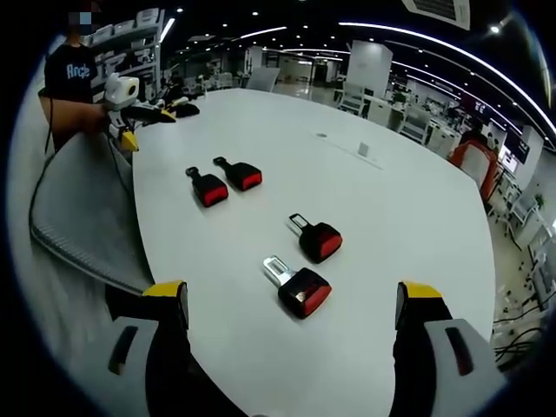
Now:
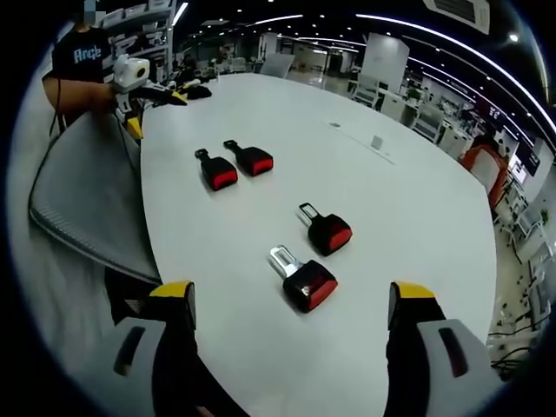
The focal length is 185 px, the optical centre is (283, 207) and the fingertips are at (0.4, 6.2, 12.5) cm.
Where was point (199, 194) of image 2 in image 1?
[191, 211]
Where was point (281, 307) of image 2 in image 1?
[278, 314]
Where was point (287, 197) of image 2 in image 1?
[277, 209]
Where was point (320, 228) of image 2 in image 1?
[310, 237]
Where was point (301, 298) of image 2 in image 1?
[297, 305]
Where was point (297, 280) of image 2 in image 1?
[291, 287]
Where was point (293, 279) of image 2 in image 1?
[287, 287]
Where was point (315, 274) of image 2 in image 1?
[309, 281]
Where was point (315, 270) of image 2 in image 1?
[308, 277]
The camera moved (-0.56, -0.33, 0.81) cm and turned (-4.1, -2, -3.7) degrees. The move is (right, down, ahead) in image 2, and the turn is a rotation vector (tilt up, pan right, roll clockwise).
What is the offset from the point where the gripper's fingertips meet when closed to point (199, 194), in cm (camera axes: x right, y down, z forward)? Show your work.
In image 1: (191, 211)
Lens distortion: small
Corrected for the turn = (191, 211) rotated by (4.1, 2, 3.7) degrees = (199, 192)
Disparity in y = 192 − 194 = -2 px, too small to triangulate
Estimated depth ≈ 31.2 cm
Right of the camera ≈ -15.4 cm
Down from the camera ≈ -2.4 cm
Offset = (right, down, depth) − fingertips = (-15.4, -2.4, 31.2) − (0.4, 6.2, 12.5) = (-15.8, -8.6, 18.7) cm
Is that point where the fingertips would close? no
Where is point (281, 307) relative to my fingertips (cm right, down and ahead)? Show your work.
In image 1: (278, 314)
Lens distortion: too large to triangulate
Estimated depth ≈ 19.7 cm
Right of the camera ≈ -0.2 cm
Down from the camera ≈ 11.9 cm
Offset = (right, down, depth) − fingertips = (-0.2, 11.9, 19.7) − (0.4, 6.2, 12.5) = (-0.6, 5.7, 7.2) cm
Is that point where the fingertips would close? no
